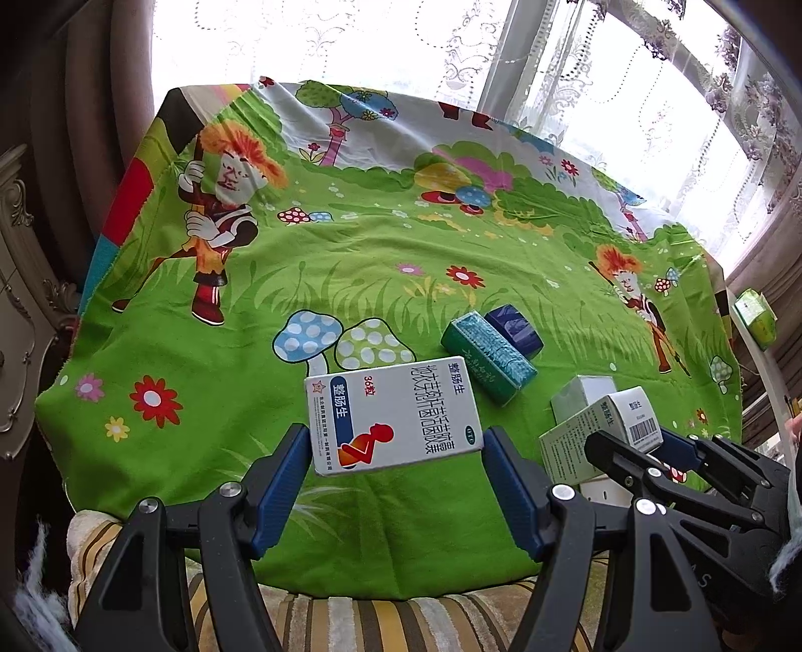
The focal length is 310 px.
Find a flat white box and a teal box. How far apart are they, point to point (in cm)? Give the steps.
Flat white box: pixel (394, 419), depth ≈ 11.5 cm
Teal box: pixel (489, 364), depth ≈ 20.8 cm
Gap across the image ≈ 6.7 cm
Depth gap = 20.8 − 11.5 = 9.3 cm
Distance = √(gap across the image² + depth gap²) = √(6.7² + 9.3²) = 11.5 cm
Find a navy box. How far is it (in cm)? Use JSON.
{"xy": [517, 331], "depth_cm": 23.5}
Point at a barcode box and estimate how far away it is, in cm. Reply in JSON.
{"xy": [575, 445], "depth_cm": 15.9}
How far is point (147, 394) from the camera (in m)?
0.139
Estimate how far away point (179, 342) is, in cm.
16.8
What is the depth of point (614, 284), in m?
0.396
